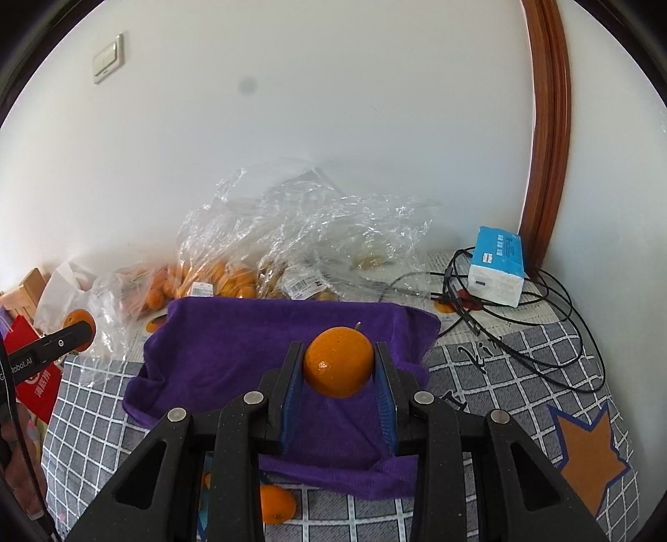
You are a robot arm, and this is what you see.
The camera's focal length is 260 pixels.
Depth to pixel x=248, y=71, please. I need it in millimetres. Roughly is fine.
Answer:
271 mm
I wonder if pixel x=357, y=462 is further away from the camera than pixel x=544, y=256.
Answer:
No
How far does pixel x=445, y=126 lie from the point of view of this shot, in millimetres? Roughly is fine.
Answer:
332 mm
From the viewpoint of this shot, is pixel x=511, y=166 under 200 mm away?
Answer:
No
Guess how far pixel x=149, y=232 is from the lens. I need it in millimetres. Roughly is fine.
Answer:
419 mm
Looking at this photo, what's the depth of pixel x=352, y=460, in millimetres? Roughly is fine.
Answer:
200 mm
